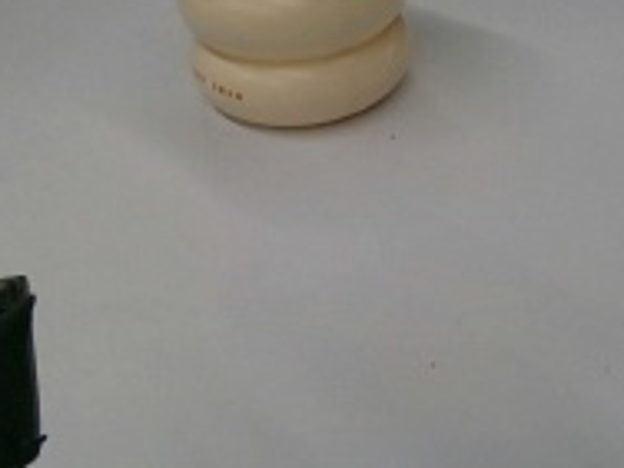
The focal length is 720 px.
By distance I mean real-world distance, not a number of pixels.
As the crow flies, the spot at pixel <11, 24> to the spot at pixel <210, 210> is 24.2 cm.
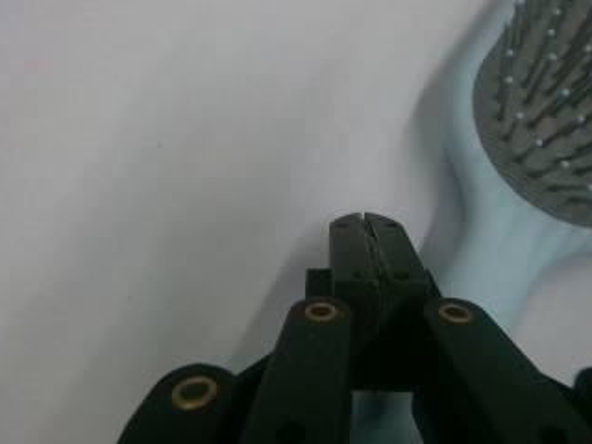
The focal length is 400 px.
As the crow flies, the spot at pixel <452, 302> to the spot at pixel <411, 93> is 8.1 cm.
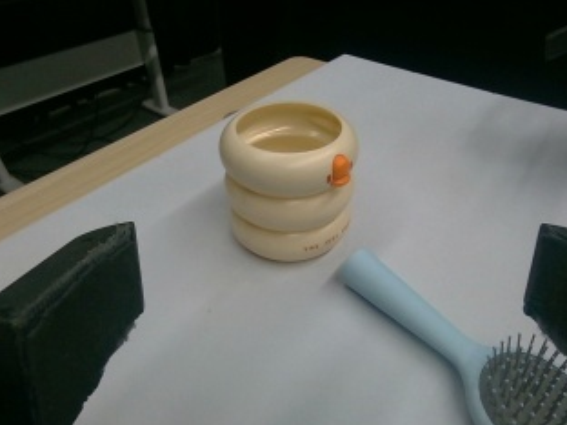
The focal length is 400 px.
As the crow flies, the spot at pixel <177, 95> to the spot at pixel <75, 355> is 227.6 cm.
